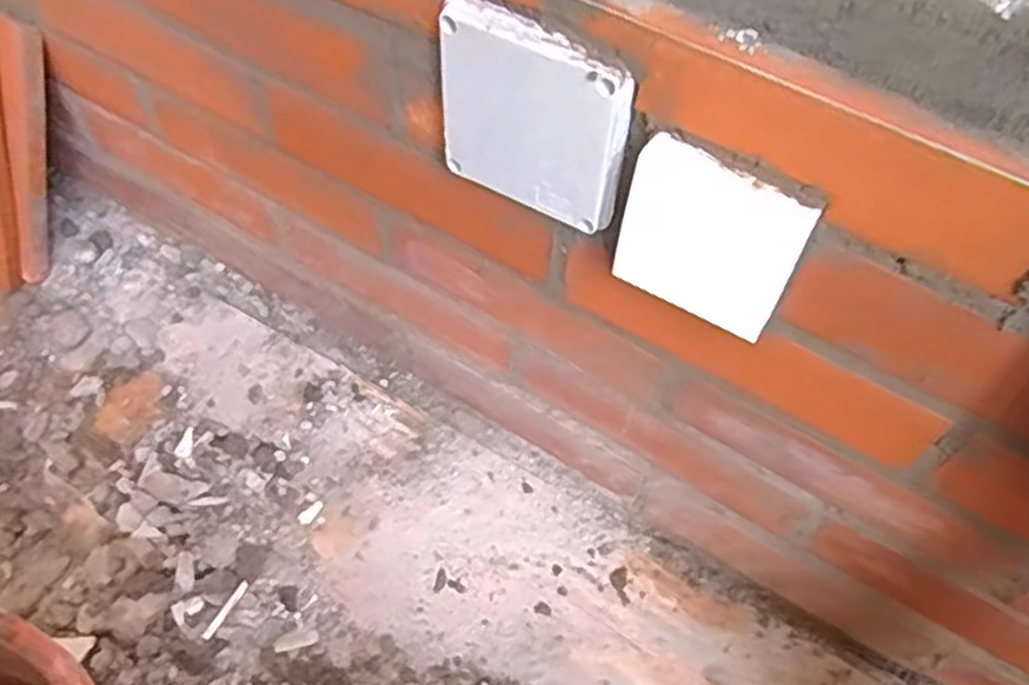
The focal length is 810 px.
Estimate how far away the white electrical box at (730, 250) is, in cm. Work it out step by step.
Opposite edges: (627, 195), (792, 275)
Actual size ≈ 9.2 cm
Size in pixels = √((792 − 627)² + (275 − 195)²) = 183 px
Distance from the camera = focal length × actual size ÷ size in pixels = 810 × 9.2 ÷ 183 = 40.7 cm
